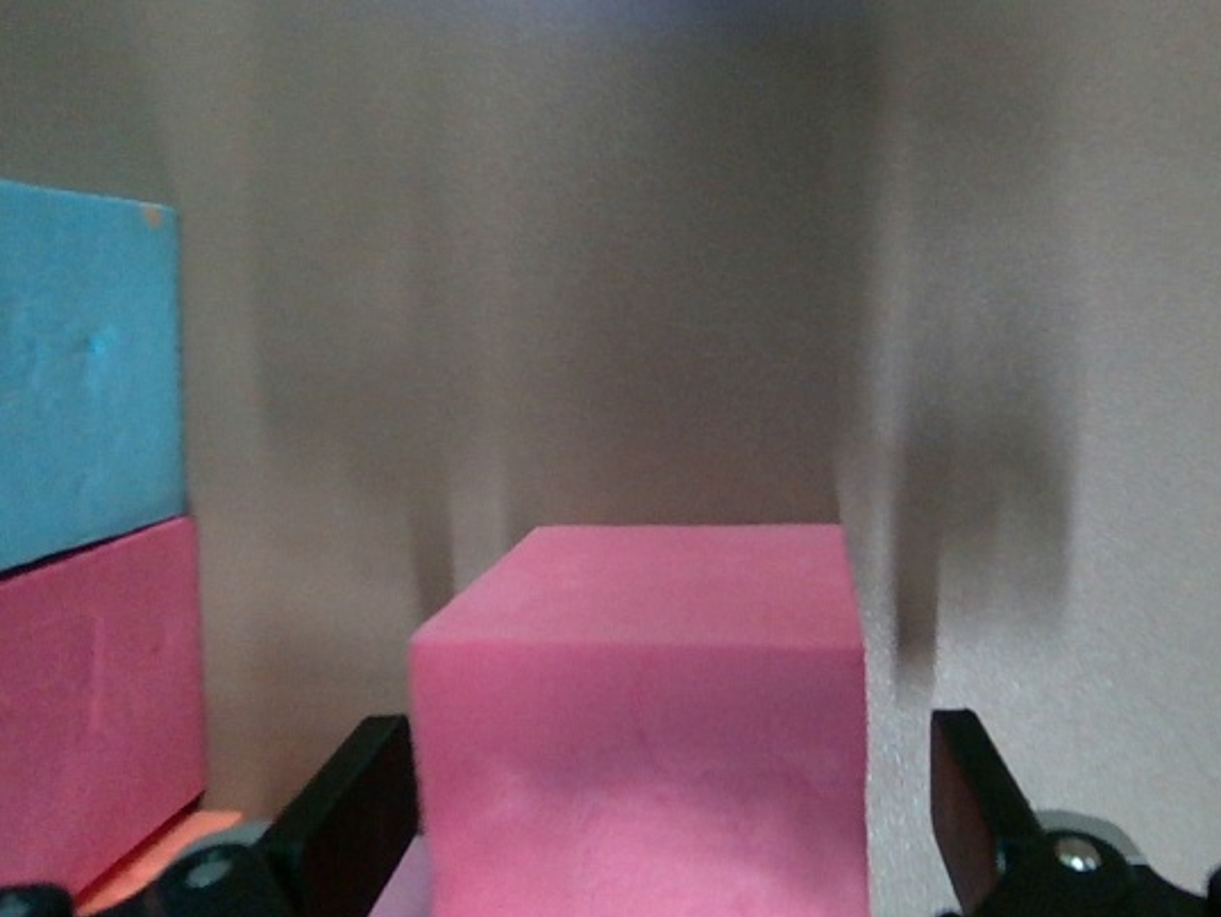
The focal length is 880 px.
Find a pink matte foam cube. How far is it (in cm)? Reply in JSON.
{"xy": [647, 732], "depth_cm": 10.9}
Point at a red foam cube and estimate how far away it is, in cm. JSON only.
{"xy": [94, 695], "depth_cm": 15.3}
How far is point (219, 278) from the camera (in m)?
0.172
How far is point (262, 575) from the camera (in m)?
0.178
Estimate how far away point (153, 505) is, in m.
0.167
